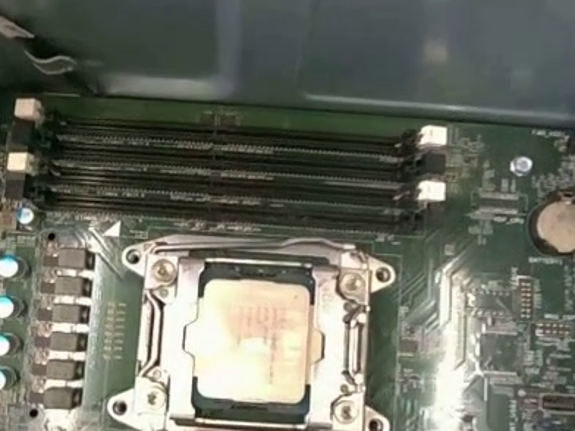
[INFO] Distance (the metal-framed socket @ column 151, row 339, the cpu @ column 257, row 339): 4 centimeters
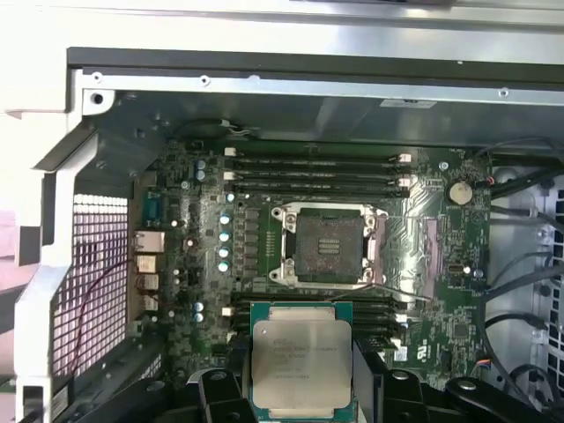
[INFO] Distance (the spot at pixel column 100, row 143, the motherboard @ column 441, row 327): 31 centimeters
